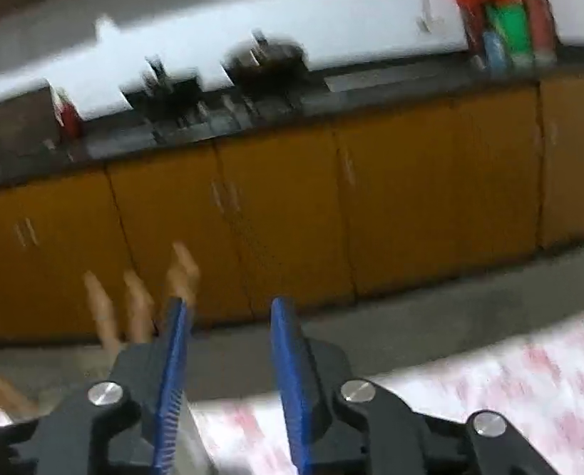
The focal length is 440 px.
camera-to-surface at <63, 261> distance: 147 cm
the surface at <160, 50> behind the surface at <277, 195> (depth): 30 cm
the surface at <335, 455> z distance from camera: 7 cm
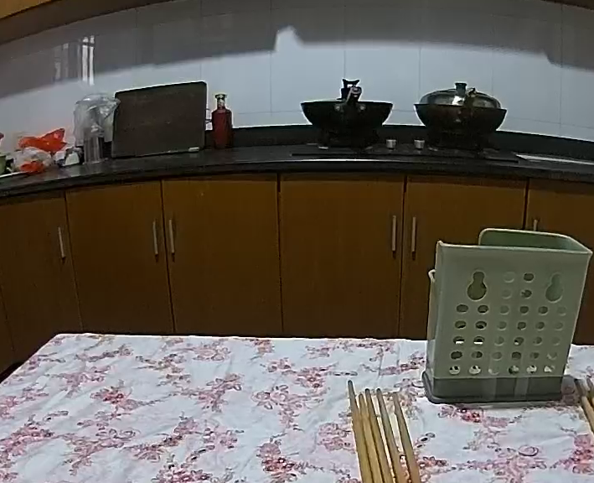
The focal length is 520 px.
camera-to-surface at <235, 340> distance: 58 cm
the surface at <332, 212> behind the surface at <369, 464> (depth): 125 cm
the surface at <216, 421> z distance from camera: 41 cm
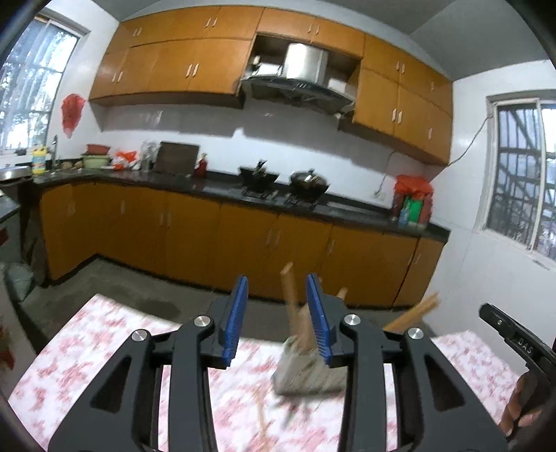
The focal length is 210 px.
camera-to-surface at <267, 247> distance: 146 cm
the surface at <343, 315> z distance from camera: 9 cm
